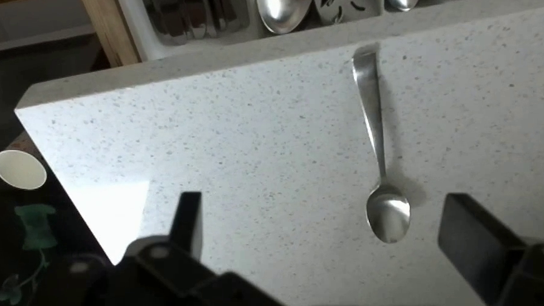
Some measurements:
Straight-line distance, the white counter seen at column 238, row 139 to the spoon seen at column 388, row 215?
16.5 cm
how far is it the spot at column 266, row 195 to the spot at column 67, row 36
51.7 cm
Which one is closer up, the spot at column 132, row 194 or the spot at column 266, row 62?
the spot at column 266, row 62
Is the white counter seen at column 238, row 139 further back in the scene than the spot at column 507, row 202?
nope
